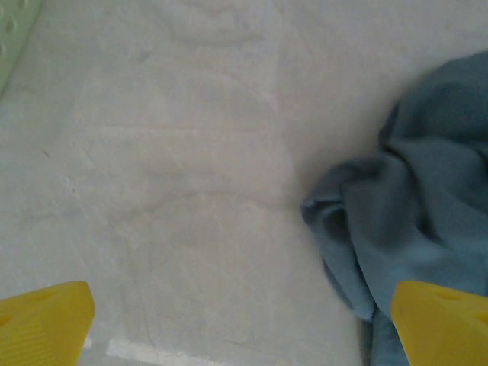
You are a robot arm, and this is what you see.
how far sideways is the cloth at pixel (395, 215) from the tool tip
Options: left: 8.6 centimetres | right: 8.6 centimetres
right: 8.6 centimetres
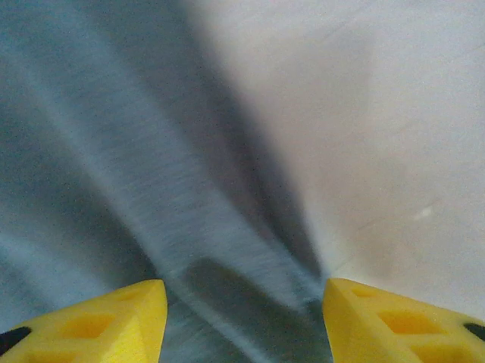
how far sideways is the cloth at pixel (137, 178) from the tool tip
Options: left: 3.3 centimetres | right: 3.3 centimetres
left: 3.3 centimetres
